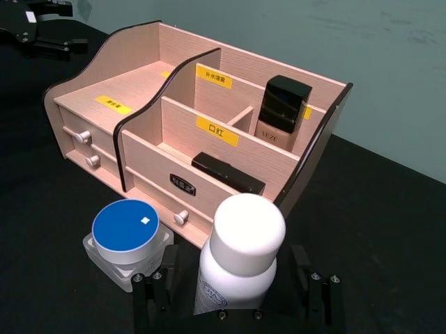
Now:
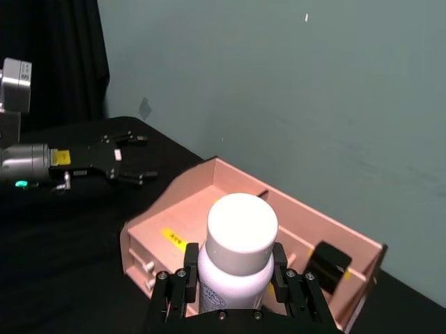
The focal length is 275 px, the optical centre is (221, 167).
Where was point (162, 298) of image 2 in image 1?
on the gripper
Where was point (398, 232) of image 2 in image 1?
[364, 97]
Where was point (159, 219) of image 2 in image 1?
[94, 88]
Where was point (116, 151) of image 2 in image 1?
[29, 13]
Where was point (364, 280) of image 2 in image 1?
[326, 112]
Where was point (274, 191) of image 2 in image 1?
[226, 47]
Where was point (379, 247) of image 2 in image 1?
[343, 85]
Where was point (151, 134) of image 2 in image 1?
[95, 36]
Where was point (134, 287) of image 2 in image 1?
[76, 169]
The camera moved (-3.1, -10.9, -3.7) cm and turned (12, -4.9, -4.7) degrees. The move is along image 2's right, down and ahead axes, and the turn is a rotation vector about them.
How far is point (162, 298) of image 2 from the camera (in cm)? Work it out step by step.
In image 1: it moves with the camera, so can't triangulate
Depth by eye ≈ 12.4 cm
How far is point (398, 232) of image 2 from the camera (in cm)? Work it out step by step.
In image 1: (364, 97)
Lens distortion: small
With the camera's turn undone = (364, 97) rotated by (-12, 4.9, 4.7) degrees = (394, 167)
Disparity in y = 167 - 232 = -65 px
Pixels from centre = 167 - 167 = 0 px
Depth = (focal length * move down - pixels from centre * move ahead) / disparity = (275 * (-10.9) - 0 * (-3.7)) / (-65) = (-2997.5 - 0) / (-65) = -2997.5 / (-65) = 46.1 cm
